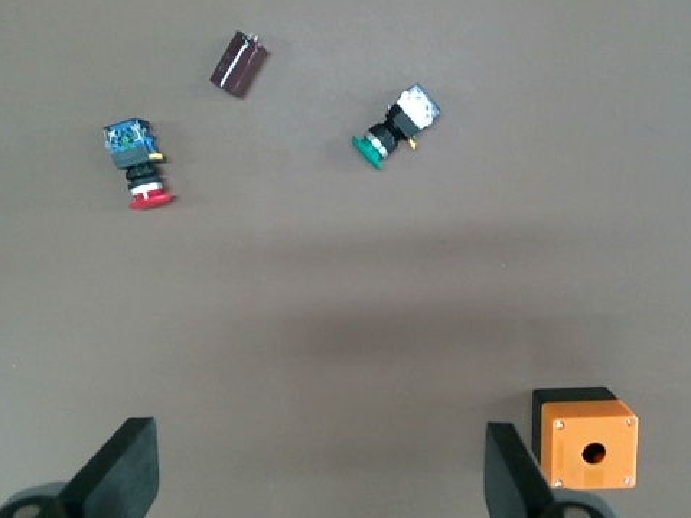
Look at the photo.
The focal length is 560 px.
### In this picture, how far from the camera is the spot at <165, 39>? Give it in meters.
Looks like 0.507 meters.

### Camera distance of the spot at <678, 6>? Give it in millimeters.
Roughly 480 millimeters from the viewpoint.

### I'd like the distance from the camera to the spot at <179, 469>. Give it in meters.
0.593 meters.

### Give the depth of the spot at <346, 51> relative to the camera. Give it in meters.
Maybe 0.502 meters.

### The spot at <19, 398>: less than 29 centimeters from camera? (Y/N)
N.

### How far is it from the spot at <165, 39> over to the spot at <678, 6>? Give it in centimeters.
Roughly 46.9 centimeters.

